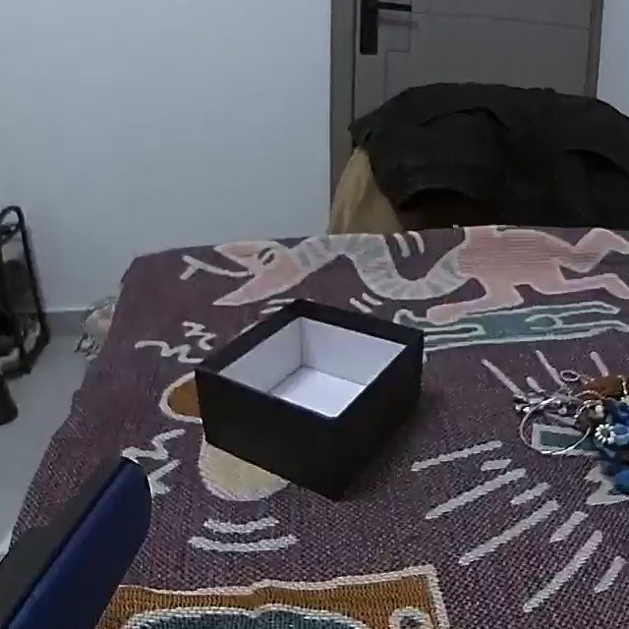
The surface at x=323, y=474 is 16 mm above the tabletop.
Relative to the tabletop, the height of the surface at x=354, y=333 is 42 mm.
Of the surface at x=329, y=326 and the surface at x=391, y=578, the surface at x=329, y=326 is higher.
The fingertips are 171 mm off the tabletop.
